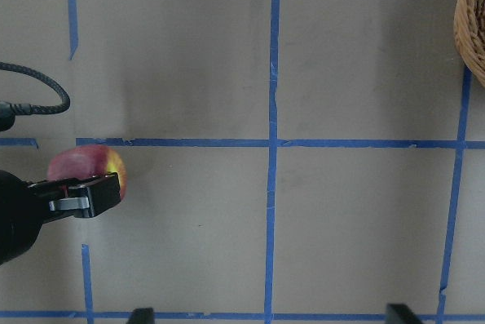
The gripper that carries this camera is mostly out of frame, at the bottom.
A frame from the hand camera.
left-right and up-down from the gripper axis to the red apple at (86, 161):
left 0.179 meters and up 0.047 meters
